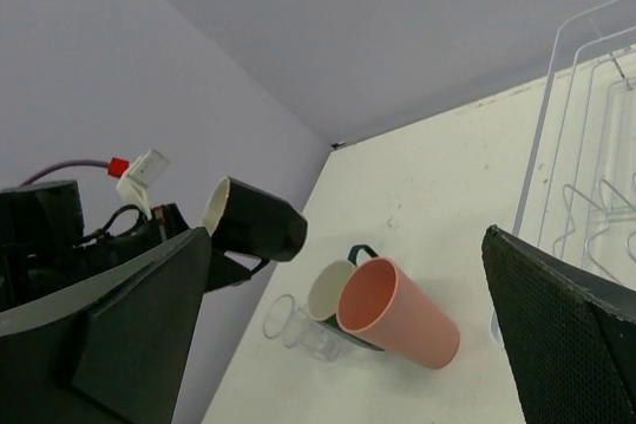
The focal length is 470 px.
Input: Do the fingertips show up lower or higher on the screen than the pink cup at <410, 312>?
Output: Higher
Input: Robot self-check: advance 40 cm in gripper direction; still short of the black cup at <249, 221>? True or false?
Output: False
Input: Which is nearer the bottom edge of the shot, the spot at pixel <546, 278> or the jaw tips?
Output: The spot at pixel <546, 278>
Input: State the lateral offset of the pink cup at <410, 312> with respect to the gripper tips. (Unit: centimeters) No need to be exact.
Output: Right by 6 cm
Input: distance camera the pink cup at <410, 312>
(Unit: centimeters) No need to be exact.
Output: ~47 cm
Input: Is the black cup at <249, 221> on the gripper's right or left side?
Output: Left
